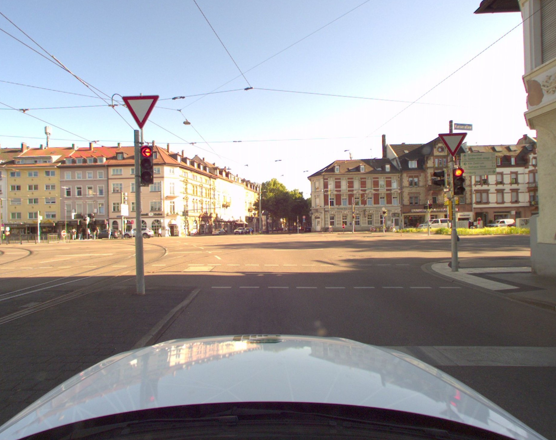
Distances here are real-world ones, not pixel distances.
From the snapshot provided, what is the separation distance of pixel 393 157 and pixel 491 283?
6030 centimetres

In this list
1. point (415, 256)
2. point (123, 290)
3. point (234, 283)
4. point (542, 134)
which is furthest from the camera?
point (415, 256)

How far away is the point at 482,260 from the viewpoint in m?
11.4

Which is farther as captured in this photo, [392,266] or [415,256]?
[415,256]

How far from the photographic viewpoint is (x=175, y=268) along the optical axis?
31.9 ft

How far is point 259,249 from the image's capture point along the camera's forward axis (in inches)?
675

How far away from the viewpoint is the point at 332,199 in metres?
58.9

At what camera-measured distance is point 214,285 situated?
7.11 meters

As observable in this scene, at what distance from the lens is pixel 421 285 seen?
7483mm

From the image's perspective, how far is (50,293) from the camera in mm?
5932

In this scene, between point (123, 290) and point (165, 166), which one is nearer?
point (123, 290)

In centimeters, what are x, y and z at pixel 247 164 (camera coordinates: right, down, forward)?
(-212, -368, 1964)

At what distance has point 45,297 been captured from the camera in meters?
5.59

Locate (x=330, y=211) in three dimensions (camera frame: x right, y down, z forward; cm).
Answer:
(1006, -167, 5858)

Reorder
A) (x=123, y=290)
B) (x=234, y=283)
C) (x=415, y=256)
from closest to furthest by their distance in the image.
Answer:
(x=123, y=290) < (x=234, y=283) < (x=415, y=256)

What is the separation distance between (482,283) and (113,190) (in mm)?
61966

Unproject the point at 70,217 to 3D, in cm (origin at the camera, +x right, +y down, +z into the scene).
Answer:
(-4156, -45, 5486)

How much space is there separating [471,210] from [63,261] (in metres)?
67.5

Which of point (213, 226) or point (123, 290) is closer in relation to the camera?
point (123, 290)

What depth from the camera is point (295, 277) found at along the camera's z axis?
27.3 feet

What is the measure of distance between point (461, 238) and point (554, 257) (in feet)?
61.6

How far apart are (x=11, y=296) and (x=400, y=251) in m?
15.7

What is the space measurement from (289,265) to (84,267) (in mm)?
7551
